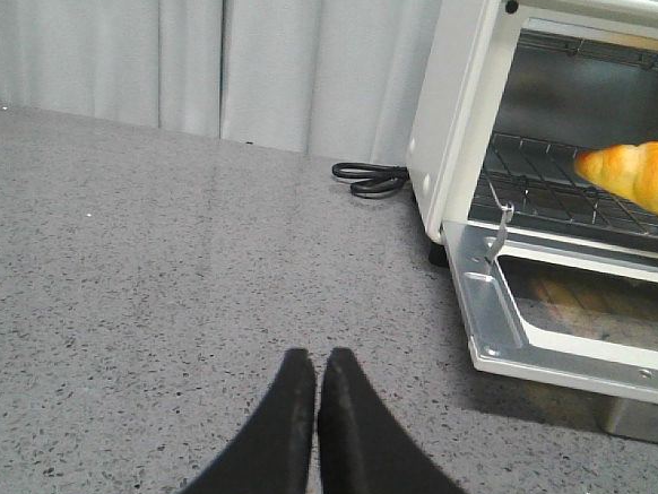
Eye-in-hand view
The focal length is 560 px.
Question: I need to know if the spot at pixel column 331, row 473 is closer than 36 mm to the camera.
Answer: Nope

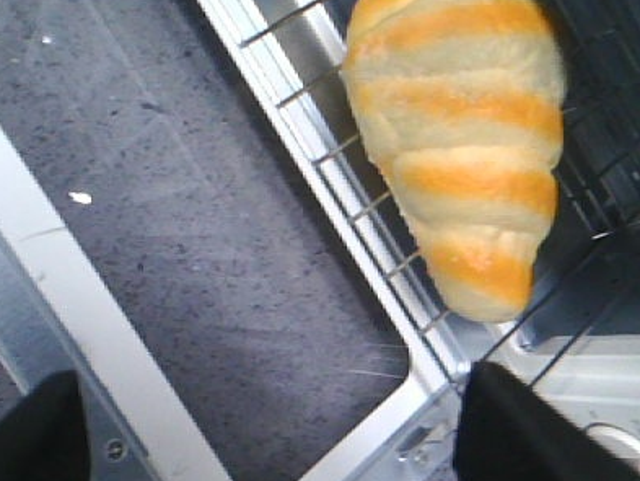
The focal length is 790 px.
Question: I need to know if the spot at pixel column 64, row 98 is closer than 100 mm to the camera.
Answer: Nope

